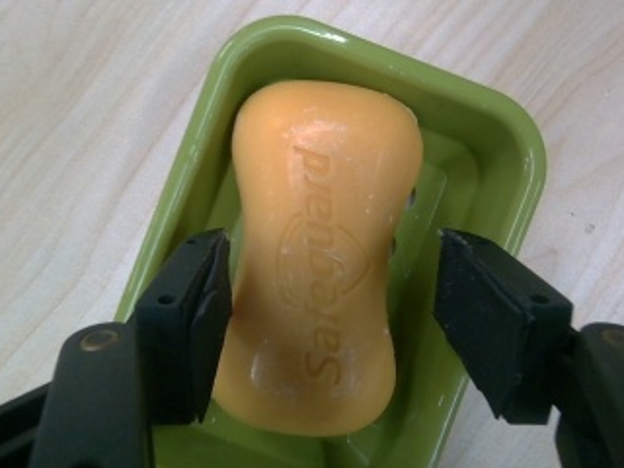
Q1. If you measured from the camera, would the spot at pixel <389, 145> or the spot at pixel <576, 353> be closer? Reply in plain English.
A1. The spot at pixel <576, 353> is closest.

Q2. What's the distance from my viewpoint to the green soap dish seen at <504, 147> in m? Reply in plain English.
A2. It's 0.116 m away.

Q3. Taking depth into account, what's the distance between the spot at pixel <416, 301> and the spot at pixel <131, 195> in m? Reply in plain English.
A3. Straight line: 0.099 m.

